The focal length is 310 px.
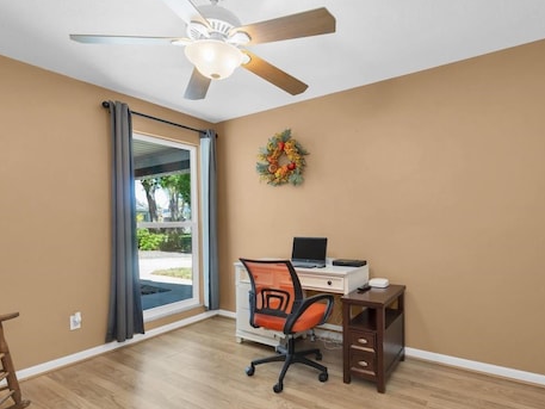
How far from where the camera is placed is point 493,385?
2021mm

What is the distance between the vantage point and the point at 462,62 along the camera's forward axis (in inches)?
95.3

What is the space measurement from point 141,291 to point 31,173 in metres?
1.46

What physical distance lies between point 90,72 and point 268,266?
7.46ft

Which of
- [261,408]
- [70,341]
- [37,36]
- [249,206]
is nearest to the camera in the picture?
[261,408]

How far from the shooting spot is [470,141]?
235cm

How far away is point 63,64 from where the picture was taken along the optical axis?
2807 mm

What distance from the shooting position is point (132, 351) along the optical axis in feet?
10.0

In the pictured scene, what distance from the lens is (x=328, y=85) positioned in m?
3.00

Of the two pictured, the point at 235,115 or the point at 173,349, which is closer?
the point at 173,349

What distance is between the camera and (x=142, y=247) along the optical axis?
3.65 m

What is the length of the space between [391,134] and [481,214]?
1.02 m

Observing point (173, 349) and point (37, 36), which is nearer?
point (37, 36)

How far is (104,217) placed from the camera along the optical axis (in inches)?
124

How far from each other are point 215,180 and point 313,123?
4.86ft

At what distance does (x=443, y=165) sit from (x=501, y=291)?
109 centimetres

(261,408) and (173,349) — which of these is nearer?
(261,408)

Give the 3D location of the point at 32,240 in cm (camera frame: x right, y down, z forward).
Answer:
(-192, 30, 274)

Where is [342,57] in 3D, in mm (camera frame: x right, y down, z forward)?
(572, -1153, 2493)

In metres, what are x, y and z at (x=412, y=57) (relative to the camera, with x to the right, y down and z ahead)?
(1.12, -1.16, 2.44)

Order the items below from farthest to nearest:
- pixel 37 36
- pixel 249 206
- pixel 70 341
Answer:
1. pixel 249 206
2. pixel 70 341
3. pixel 37 36

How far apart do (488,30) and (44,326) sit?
4.06m

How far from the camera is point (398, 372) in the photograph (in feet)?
7.59
